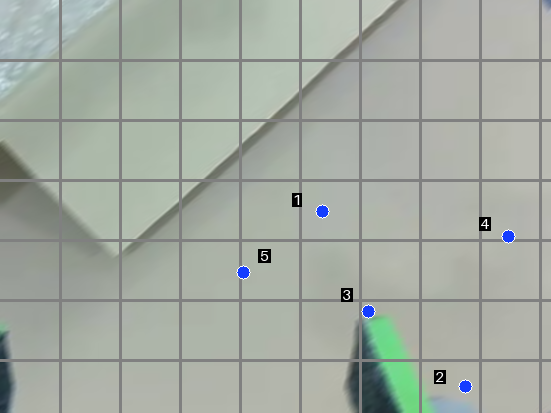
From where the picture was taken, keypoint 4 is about 450 mm away.
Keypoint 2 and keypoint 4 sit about 117 mm from each other.
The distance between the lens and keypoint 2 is 435 mm.
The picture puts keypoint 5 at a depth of 416 mm.
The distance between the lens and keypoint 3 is 428 mm.
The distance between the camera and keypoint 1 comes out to 428 mm.
